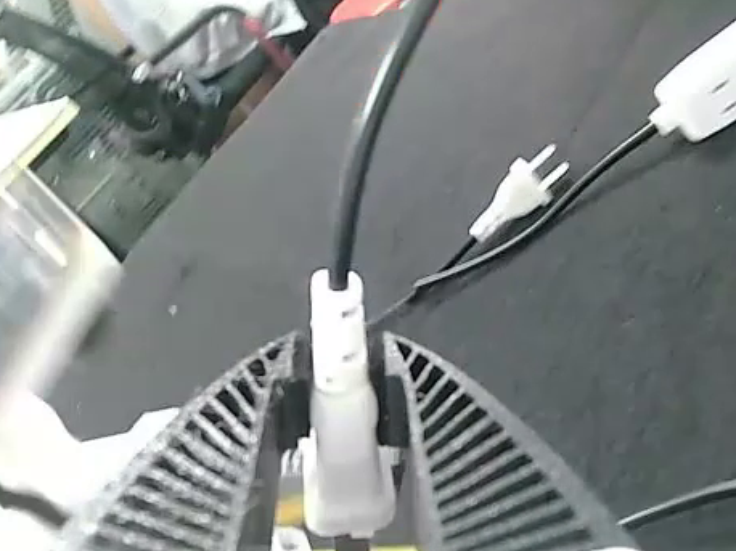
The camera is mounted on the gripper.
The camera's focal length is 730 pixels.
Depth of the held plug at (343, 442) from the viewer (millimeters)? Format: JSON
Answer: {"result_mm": 123}
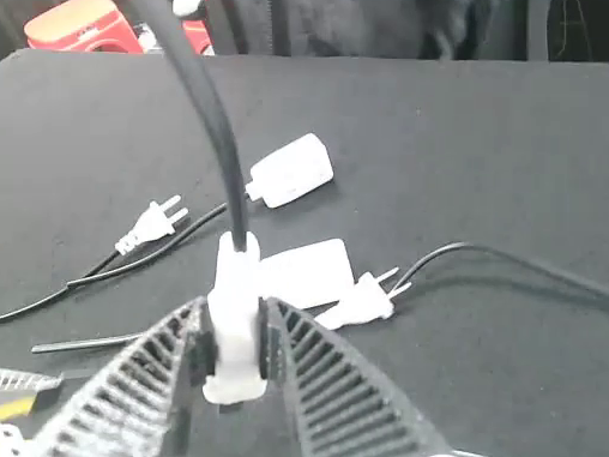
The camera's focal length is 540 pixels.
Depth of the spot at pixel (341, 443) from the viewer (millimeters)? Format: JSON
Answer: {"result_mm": 88}
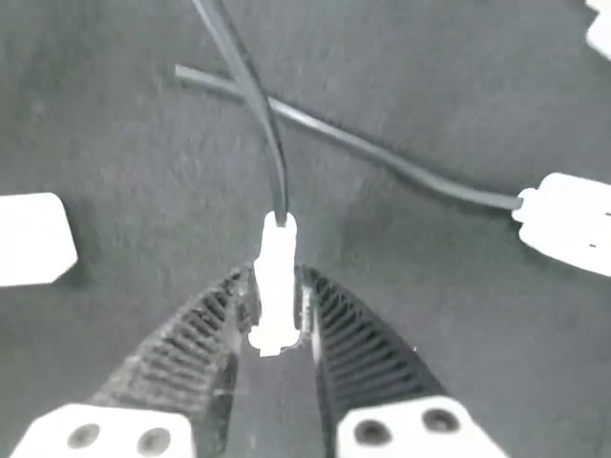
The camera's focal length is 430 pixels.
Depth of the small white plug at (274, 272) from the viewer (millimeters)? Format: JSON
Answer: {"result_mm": 125}
